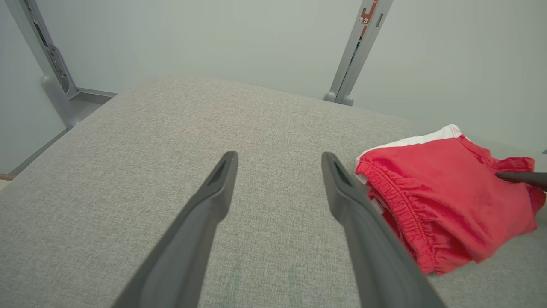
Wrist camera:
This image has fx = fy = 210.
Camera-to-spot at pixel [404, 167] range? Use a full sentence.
The spot at pixel [404, 167] sits 23 cm from the camera.
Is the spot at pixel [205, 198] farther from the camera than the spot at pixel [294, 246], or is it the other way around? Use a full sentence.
Depth comparison of the spot at pixel [205, 198] and the spot at pixel [294, 246]: the farther is the spot at pixel [294, 246].
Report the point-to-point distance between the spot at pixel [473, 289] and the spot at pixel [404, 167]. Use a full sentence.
The actual distance between the spot at pixel [473, 289] and the spot at pixel [404, 167] is close to 13 cm.
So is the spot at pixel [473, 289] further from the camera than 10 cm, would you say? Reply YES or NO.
YES
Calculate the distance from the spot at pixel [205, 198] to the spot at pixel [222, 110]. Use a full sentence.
The spot at pixel [205, 198] and the spot at pixel [222, 110] sit about 27 cm from each other.
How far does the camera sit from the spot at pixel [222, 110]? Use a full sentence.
The spot at pixel [222, 110] has a depth from the camera of 33 cm.
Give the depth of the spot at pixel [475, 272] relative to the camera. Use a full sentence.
The spot at pixel [475, 272] appears at a camera distance of 20 cm.
